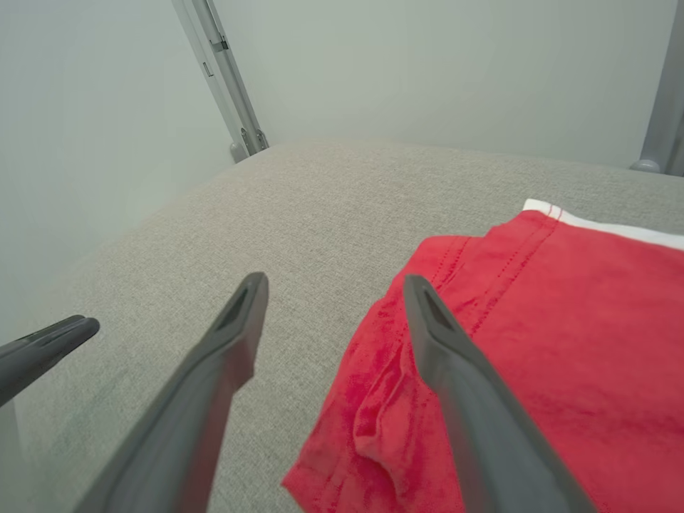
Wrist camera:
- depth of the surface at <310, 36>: 75 cm
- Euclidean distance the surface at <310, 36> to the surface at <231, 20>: 27 cm
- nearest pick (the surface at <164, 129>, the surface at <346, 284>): the surface at <346, 284>
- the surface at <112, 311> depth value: 31 cm
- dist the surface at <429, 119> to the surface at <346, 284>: 55 cm
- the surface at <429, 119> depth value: 69 cm
